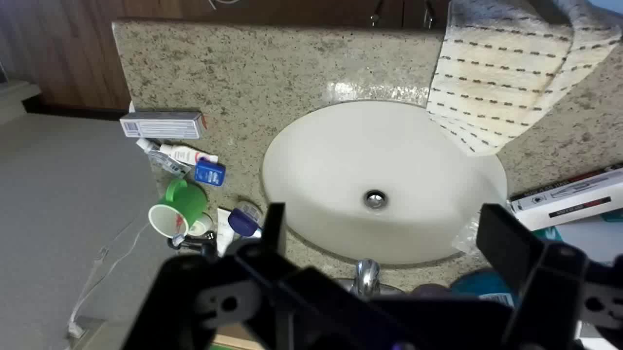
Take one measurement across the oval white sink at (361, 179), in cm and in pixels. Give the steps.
Physical span ≈ 41.4 cm
Edge pixels: (262, 165), (506, 200)
Span in the image = √((506 - 262)² + (200 - 165)²) = 246 px
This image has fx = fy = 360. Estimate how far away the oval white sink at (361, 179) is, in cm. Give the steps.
Depth = focal length × physical span / span in the image = 360 × 41.4 / 246 = 60.6 cm
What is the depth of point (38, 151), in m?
1.55
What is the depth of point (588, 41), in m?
0.42
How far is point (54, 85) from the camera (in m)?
1.99
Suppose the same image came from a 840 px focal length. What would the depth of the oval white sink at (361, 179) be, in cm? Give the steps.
Depth = focal length × physical span / span in the image = 840 × 41.4 / 246 = 141.4 cm
